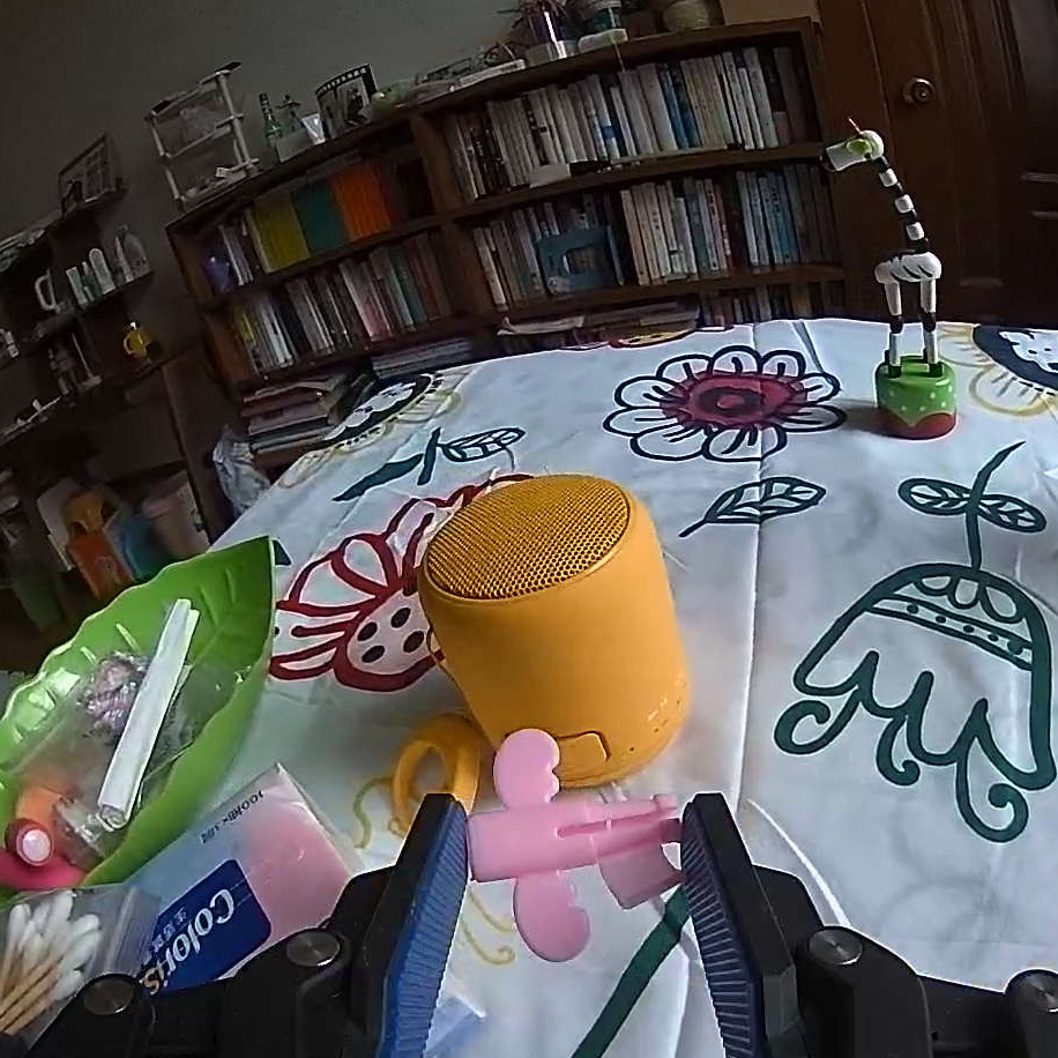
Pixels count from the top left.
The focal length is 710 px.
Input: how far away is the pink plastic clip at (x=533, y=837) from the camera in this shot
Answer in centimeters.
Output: 12.4
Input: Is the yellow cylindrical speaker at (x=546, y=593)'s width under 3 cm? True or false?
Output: false
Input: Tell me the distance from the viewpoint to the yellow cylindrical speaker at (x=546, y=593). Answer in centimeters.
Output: 17.5
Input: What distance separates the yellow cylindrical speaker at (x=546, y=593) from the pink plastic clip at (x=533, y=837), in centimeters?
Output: 6.9
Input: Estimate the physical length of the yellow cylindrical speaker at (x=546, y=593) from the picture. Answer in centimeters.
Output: 9.4
